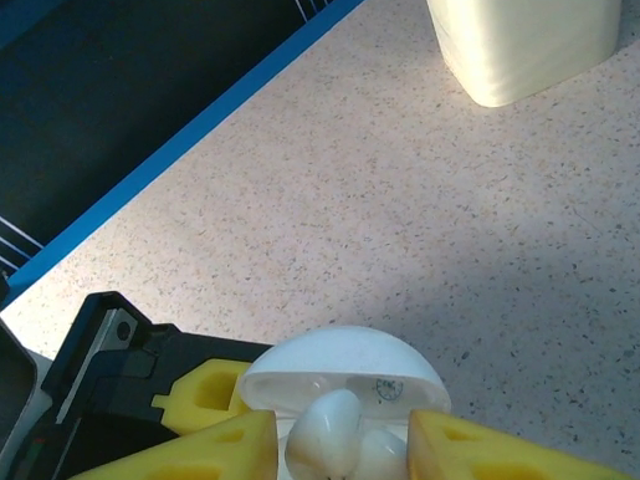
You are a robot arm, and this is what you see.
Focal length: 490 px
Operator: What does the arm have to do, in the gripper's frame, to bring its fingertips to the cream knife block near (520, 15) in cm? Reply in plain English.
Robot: Travel 12.6 cm right, 7.3 cm up and 30.6 cm forward.
